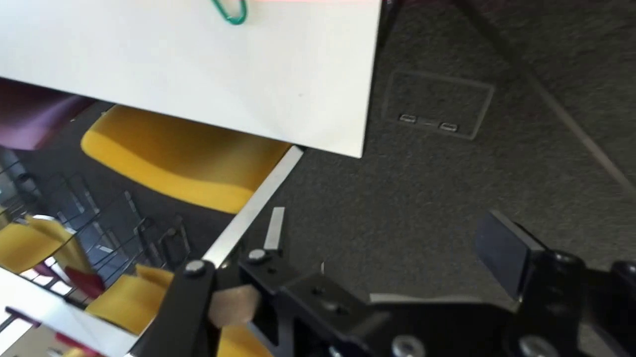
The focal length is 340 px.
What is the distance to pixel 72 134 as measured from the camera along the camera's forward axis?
2.255 m

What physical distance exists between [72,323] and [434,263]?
2.206 m

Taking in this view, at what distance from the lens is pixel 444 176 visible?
4.506 feet

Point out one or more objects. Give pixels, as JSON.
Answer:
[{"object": "yellow chair", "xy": [189, 158]}]

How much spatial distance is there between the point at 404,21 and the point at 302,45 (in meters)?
0.758

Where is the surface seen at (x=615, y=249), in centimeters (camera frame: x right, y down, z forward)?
(114.5, 27.0, 128.9)

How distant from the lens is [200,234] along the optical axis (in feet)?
7.817

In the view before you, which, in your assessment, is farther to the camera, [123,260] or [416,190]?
[123,260]

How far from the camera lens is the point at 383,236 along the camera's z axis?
5.601ft

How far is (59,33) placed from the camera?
639 millimetres

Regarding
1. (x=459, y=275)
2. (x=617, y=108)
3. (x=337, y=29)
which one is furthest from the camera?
(x=459, y=275)

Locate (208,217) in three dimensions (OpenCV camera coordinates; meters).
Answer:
(-0.683, 0.261, 2.223)

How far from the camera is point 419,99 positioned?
1221mm

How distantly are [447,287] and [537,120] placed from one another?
989 millimetres

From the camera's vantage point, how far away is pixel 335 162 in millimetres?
1539

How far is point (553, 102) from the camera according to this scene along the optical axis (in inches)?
37.48

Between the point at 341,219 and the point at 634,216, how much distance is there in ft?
3.704

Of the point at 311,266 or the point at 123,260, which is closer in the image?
the point at 311,266
